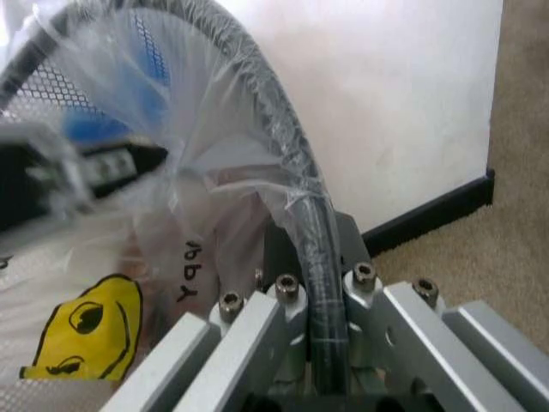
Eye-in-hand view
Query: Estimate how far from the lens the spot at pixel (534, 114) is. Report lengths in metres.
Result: Roughly 0.596 metres
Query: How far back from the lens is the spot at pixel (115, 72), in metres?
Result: Roughly 0.145 metres
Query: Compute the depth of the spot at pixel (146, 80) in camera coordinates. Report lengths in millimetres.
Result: Roughly 146 millimetres
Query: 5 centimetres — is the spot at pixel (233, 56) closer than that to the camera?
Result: No
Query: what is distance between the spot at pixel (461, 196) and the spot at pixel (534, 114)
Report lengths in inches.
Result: Roughly 11.2 inches
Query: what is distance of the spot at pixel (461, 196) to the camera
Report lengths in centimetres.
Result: Roughly 49.4 centimetres
